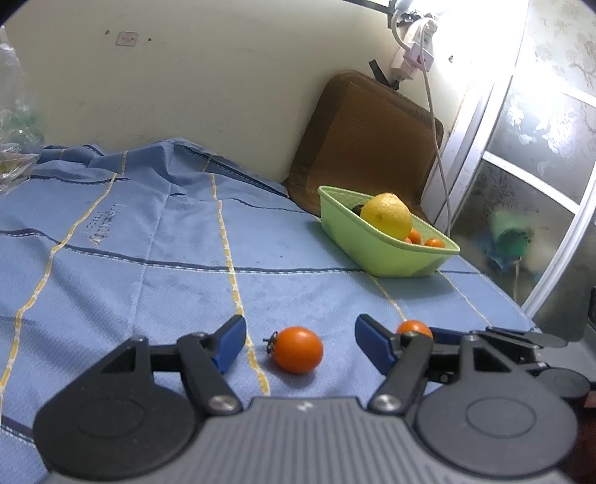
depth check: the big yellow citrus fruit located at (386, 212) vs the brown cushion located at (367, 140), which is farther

The brown cushion.

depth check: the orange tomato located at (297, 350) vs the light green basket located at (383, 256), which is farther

The light green basket.

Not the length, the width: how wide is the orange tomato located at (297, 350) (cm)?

Roughly 2.9 centimetres.

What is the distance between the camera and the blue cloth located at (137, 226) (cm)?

Roughly 23.7 centimetres.

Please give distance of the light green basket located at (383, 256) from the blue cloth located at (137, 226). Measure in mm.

Roughly 257 millimetres.

